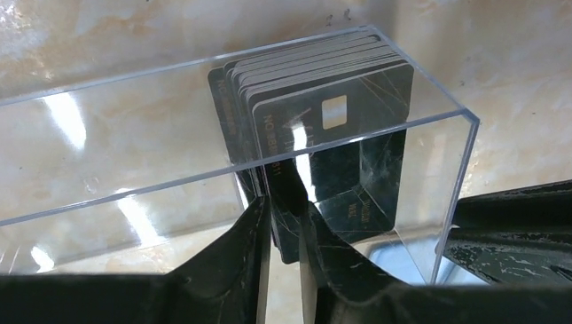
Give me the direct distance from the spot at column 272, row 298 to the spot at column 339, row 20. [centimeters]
18.5 centimeters.
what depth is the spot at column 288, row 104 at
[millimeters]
119 millimeters.
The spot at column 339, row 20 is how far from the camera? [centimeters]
13.9 centimeters.
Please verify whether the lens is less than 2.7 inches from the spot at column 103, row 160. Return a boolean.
False
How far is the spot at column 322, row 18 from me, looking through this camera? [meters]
0.137 meters.
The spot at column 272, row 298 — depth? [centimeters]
25.4 centimeters.
